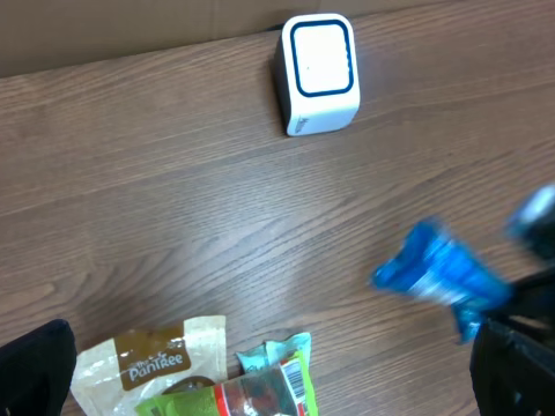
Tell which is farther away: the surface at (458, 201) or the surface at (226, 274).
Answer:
the surface at (458, 201)
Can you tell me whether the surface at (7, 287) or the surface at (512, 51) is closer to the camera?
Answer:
the surface at (7, 287)
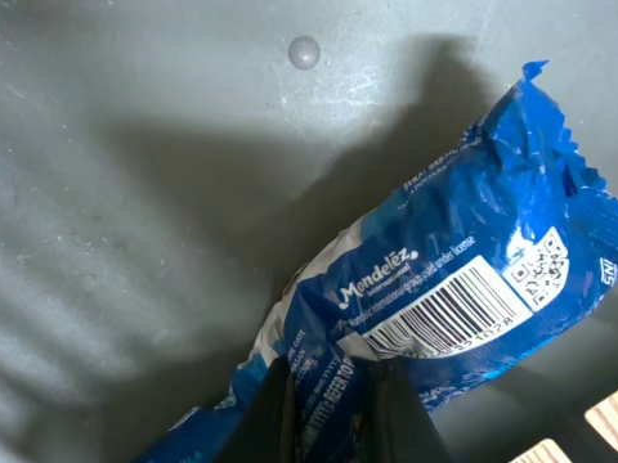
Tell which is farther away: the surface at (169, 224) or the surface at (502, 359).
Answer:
the surface at (169, 224)
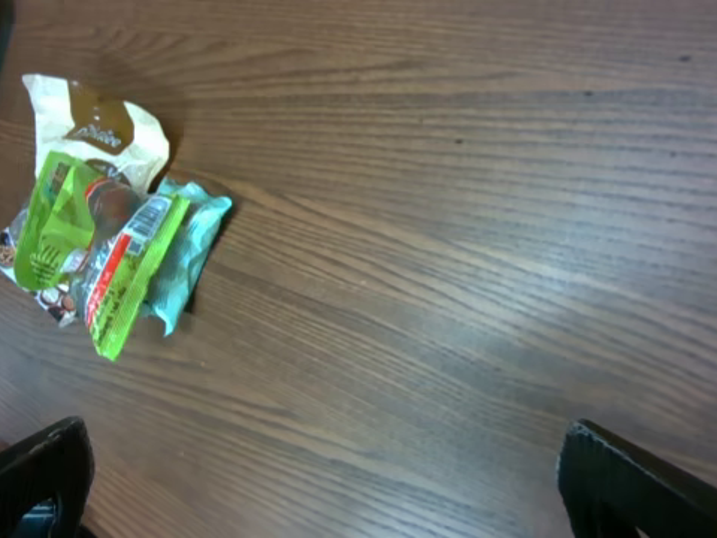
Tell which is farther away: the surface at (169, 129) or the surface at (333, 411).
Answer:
the surface at (169, 129)
